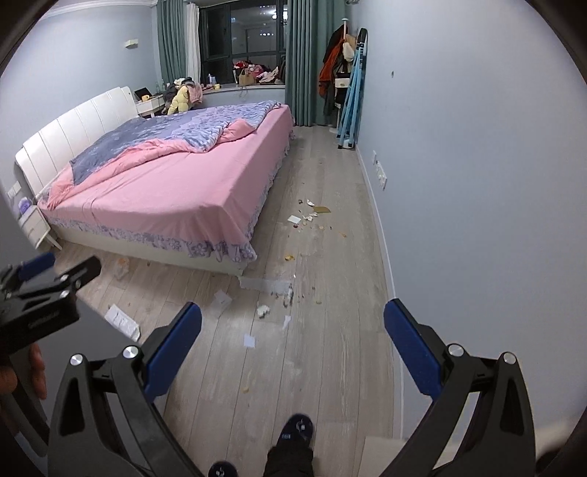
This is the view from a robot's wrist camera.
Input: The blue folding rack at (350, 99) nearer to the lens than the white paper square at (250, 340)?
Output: no
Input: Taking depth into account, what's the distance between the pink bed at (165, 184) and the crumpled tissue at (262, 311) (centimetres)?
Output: 77.7 cm
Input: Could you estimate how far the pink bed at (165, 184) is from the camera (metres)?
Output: 0.945 m
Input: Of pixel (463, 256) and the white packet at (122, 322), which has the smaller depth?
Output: pixel (463, 256)
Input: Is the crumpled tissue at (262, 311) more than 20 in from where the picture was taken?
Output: yes
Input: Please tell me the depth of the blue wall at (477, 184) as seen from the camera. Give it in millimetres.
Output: 429 mm
